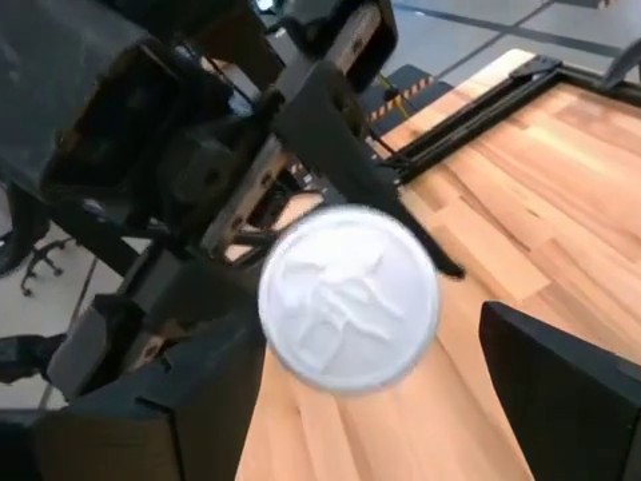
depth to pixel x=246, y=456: 51.1 centimetres
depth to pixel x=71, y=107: 10.6 centimetres
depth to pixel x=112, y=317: 14.6 centimetres
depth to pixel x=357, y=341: 8.3 centimetres
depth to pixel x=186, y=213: 15.1 centimetres
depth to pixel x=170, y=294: 14.6 centimetres
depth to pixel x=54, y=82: 10.6 centimetres
